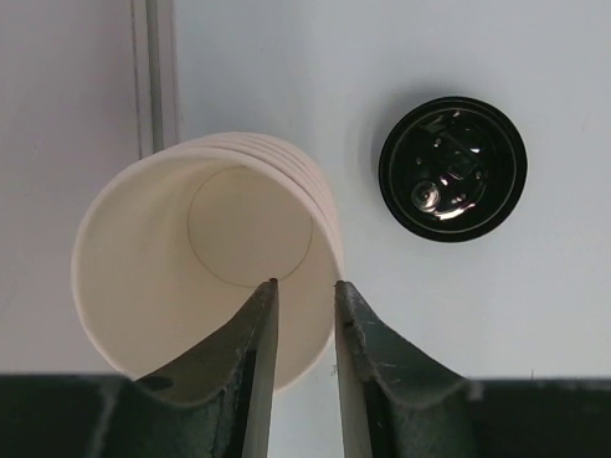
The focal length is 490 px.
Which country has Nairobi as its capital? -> Kenya
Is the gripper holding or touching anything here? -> It seems to be gripping a white cup's rim.
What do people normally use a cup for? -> A cup is normally used for holding drinks.
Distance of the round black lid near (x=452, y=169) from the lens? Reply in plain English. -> Approximately 0.312 m.
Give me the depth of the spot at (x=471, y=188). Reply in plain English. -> Somewhere near 0.312 m.
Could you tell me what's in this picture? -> A dark two-fingered gripper is at the rim of a white cup lying on a pale surface, with a shiny round black object nearby.
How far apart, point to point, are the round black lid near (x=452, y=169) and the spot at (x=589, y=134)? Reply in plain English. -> Best guess: 0.090 m.
